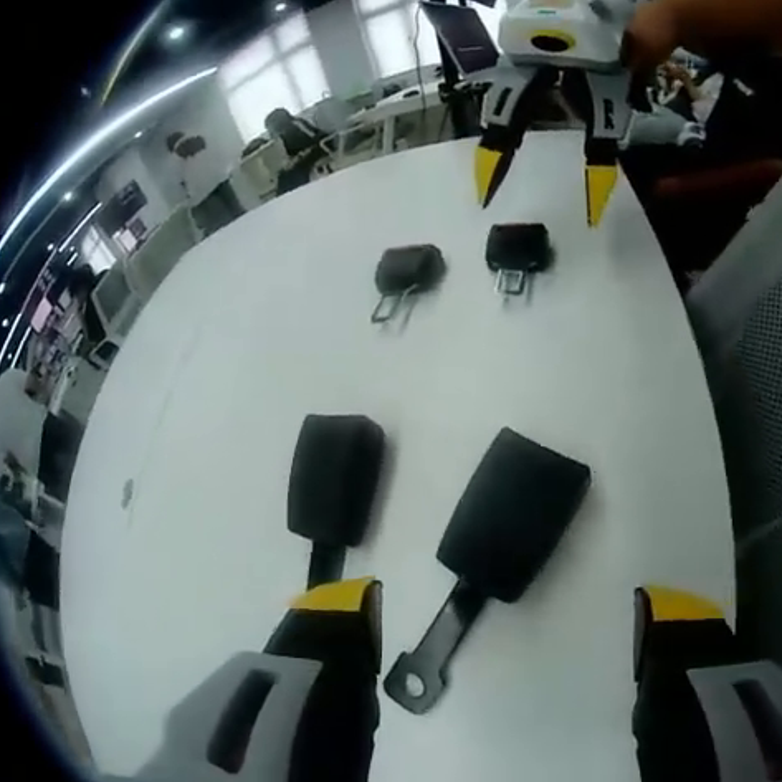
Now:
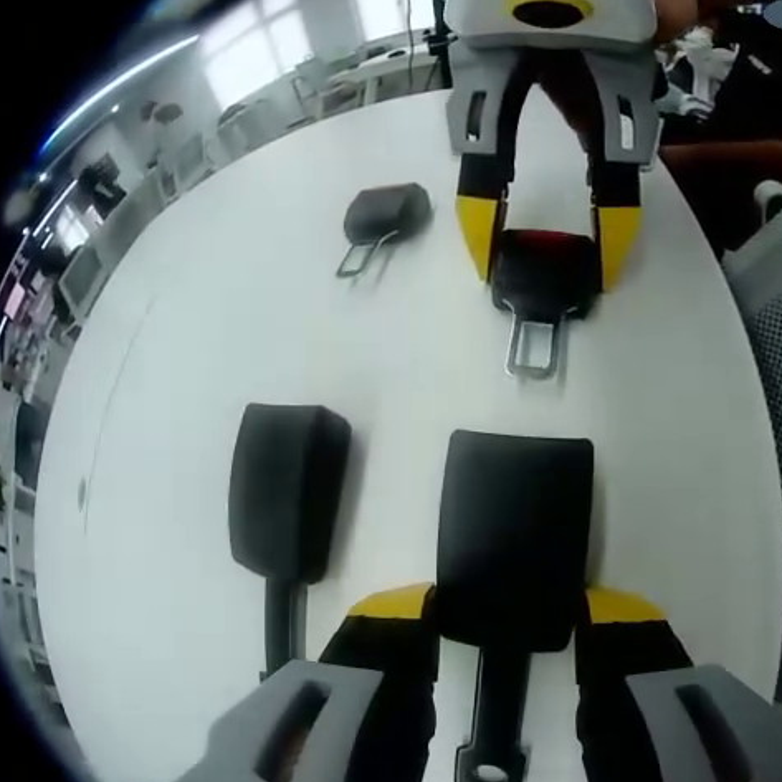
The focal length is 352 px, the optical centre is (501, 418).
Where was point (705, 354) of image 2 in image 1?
[666, 373]
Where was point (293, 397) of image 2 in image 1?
[337, 414]
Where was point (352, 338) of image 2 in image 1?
[385, 369]
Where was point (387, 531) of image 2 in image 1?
[411, 512]
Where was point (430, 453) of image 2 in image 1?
[445, 455]
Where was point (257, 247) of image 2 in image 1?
[296, 289]
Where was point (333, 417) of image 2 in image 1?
[372, 425]
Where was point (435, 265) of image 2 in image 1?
[449, 310]
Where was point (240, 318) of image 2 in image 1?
[287, 350]
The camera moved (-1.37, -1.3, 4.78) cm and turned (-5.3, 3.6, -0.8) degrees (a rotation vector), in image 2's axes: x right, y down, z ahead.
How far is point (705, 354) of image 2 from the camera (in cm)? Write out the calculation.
Match in image 1: (666, 373)
Lens distortion: too large to triangulate
Depth ≈ 15.9 cm
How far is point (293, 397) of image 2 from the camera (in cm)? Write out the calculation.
Match in image 1: (337, 414)
Lens distortion: too large to triangulate
Depth ≈ 16.1 cm
